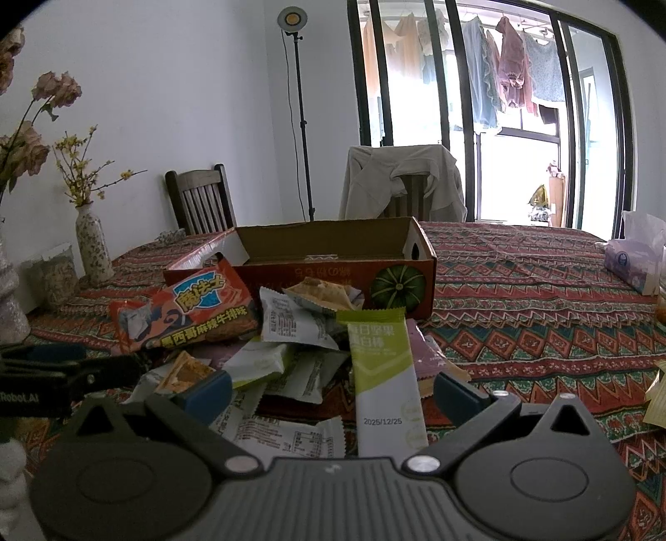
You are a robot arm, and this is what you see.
What depth does the camera see the spot at (431, 126) at? Say it as you would aloud. Answer: Six feet
What depth does the camera see the spot at (437, 60) at? Say it as you would aloud. Answer: Five feet
What depth does the camera see the spot at (297, 197) at? Say it as you would aloud. Answer: Seven feet
What depth does the camera see the spot at (324, 144) at? Say it as you would aloud. Answer: Six feet
What depth does the camera see the spot at (423, 105) at? Say it as you would aloud. Answer: Six feet
How far is the spot at (437, 60) located from the green-and-white nut bar near (383, 375)? Say it as you would aloud. Answer: Eight feet
Which one is more in the foreground, the spot at (502, 372) or the green-and-white nut bar near (383, 375)? Answer: The green-and-white nut bar near (383, 375)
